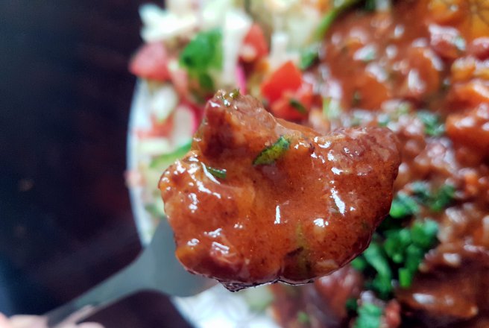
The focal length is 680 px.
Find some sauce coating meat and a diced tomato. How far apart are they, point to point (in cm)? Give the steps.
Sauce coating meat: pixel (275, 196), depth ≈ 12.7 cm
Diced tomato: pixel (294, 103), depth ≈ 18.2 cm
Difference in the image plane ≈ 2.3 cm
Depth difference = 18.2 - 12.7 = 5.5 cm
Total distance = √(difference in the image plane² + depth difference²) = √(2.3² + 5.5²) = 6.0 cm
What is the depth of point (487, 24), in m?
0.16
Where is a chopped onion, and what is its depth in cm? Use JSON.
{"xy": [232, 44], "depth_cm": 19.2}
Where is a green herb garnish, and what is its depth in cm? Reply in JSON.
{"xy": [203, 57], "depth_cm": 19.0}
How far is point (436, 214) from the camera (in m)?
0.15
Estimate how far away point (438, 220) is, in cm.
15.2
